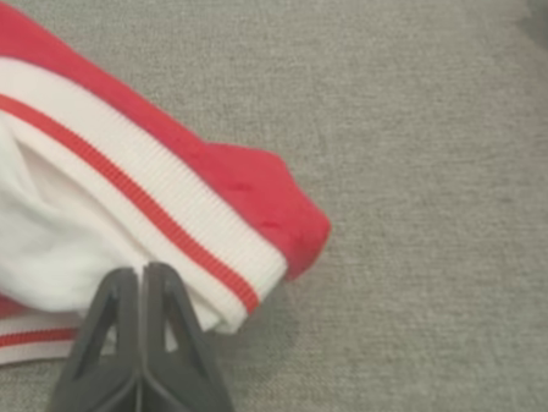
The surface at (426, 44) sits nine inches from the camera.
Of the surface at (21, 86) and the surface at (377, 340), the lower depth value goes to the surface at (21, 86).
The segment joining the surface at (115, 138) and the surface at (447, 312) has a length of three inches.
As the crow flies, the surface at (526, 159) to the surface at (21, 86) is six inches.
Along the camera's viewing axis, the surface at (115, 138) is four inches out.
